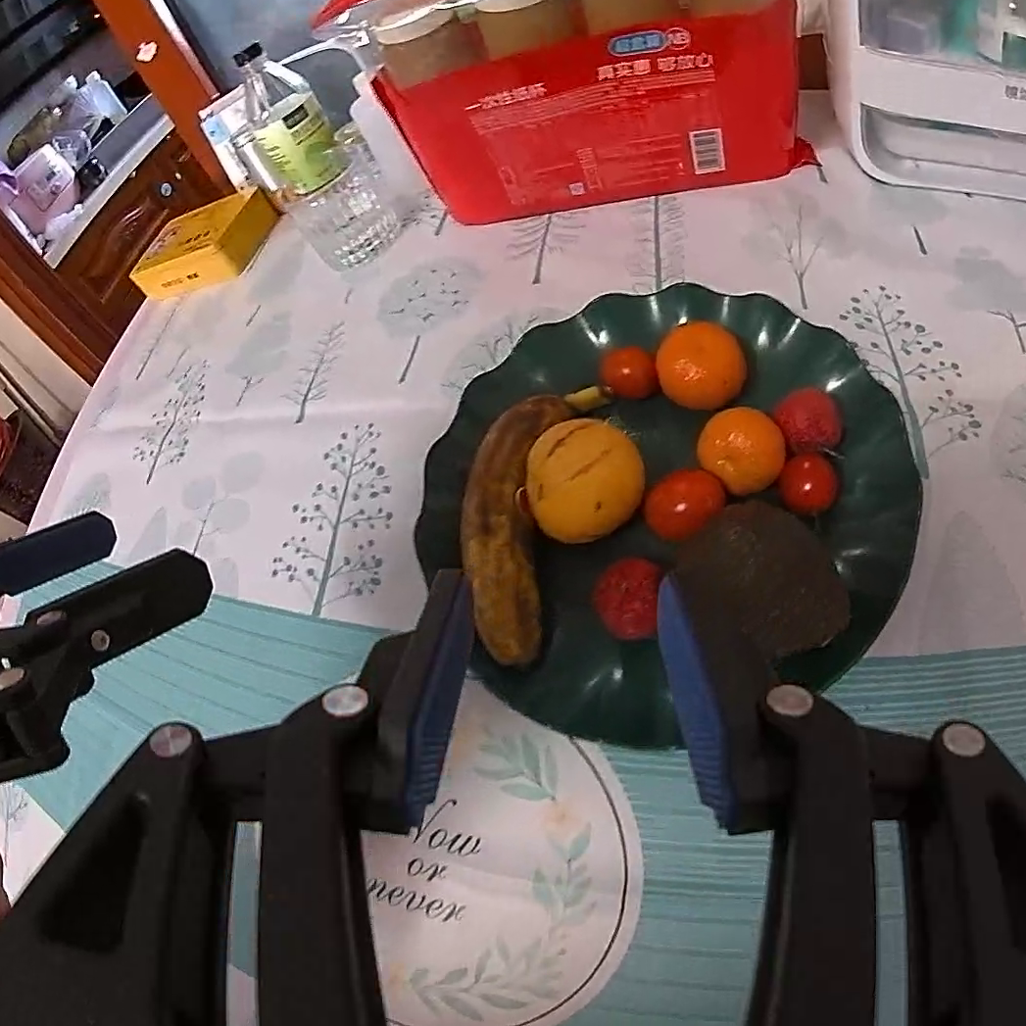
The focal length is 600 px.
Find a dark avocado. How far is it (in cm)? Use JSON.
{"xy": [769, 570], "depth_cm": 20.3}
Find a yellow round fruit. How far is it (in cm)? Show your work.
Location: (585, 480)
Edge pixels: (585, 418), (585, 543)
Size in the image = 543 − 418 = 125 px
Actual size ≈ 5.4 cm
Depth = focal length × actual size / size in the image = 600 × 5.4 / 125 = 25.9 cm
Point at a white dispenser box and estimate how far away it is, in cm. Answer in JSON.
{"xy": [1004, 41], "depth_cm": 23.9}
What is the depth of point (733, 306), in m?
0.31
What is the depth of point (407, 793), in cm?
6.5
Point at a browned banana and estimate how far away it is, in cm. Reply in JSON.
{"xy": [500, 531], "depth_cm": 26.0}
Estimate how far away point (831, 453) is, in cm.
26.0
